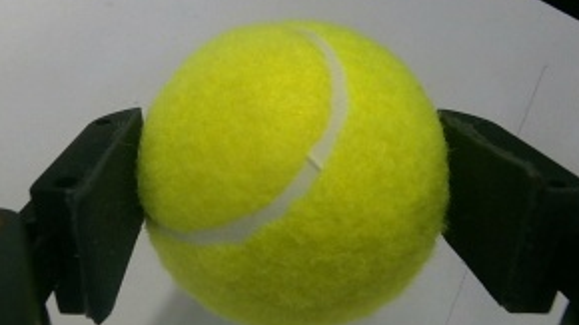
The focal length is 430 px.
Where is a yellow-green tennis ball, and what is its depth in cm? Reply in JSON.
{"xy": [292, 154], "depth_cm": 7.8}
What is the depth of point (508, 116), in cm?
23.5
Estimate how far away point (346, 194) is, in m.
0.078
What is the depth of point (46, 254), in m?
0.077
